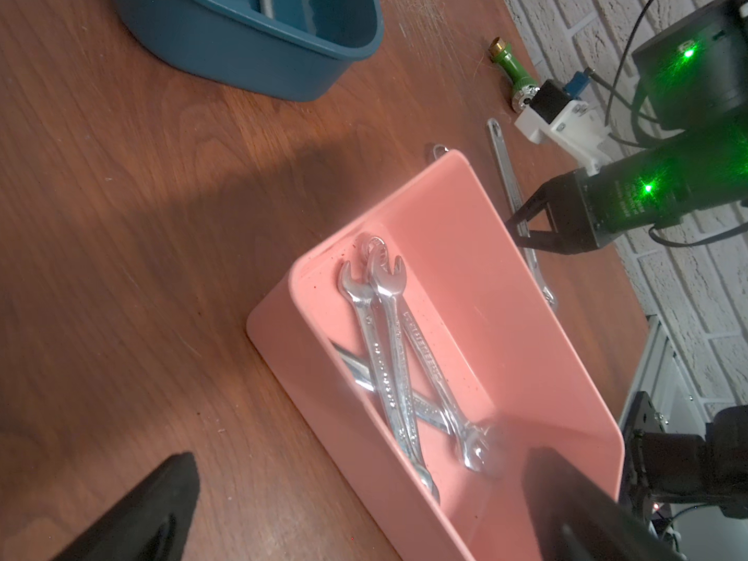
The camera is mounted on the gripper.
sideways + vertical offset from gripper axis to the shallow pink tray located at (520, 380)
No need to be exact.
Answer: 12 cm right / 12 cm down
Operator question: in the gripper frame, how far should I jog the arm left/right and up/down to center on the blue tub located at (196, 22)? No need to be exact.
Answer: 9 cm left / 11 cm up
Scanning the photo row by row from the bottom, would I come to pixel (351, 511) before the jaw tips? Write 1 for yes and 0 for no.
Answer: 1
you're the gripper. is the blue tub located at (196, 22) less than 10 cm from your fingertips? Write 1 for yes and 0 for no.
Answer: 0
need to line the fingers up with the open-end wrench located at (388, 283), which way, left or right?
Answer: right
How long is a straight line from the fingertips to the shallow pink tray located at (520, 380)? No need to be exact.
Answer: 22 cm
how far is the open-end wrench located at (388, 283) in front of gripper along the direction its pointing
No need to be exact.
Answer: 16 cm
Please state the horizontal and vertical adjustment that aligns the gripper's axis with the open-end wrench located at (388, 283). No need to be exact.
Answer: 2 cm right / 5 cm down
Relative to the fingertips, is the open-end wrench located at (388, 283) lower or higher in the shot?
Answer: higher
